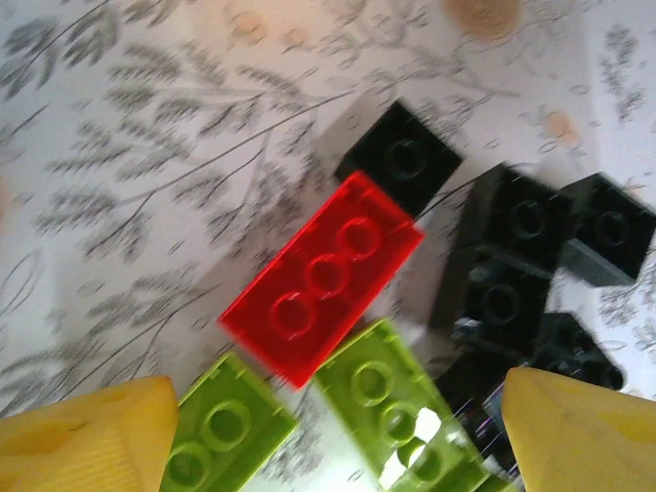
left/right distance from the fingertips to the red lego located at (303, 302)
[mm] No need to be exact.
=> left: 10mm
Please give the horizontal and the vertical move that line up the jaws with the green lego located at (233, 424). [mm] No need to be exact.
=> left: 32mm / down: 30mm
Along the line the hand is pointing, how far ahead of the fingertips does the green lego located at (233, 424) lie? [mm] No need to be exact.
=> 16mm
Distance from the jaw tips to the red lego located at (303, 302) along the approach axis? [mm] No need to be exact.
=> 33mm
